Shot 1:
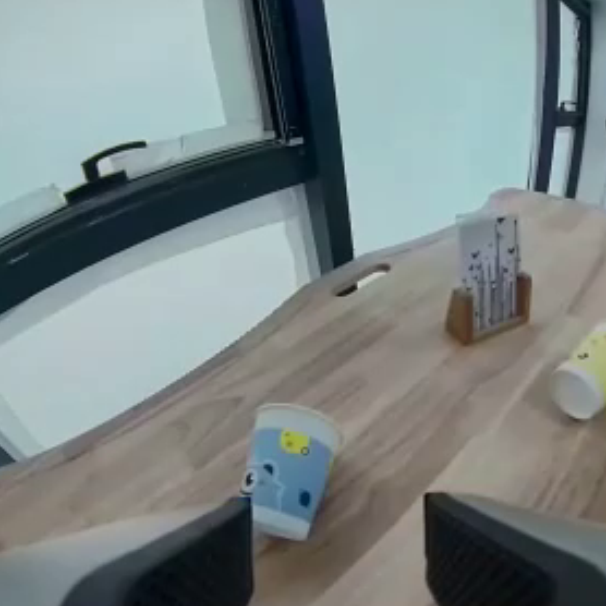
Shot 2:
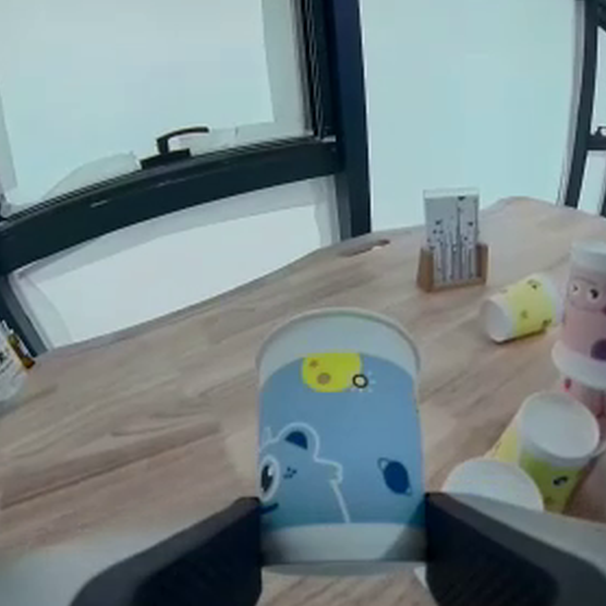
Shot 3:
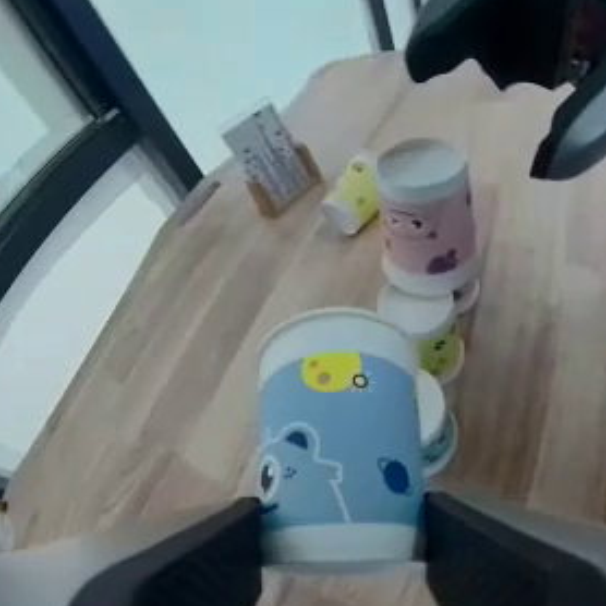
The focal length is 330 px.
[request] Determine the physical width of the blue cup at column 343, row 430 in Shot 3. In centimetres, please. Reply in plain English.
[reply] I'd estimate 5.1 cm.
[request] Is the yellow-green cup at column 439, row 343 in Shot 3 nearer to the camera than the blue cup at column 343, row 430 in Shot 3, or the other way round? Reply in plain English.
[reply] The blue cup, I think.
